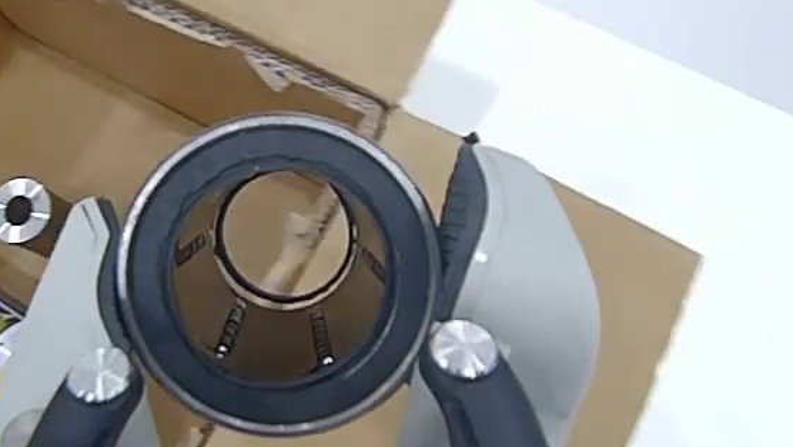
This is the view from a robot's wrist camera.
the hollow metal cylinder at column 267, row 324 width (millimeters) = 49
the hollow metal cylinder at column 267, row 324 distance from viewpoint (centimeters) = 11.5
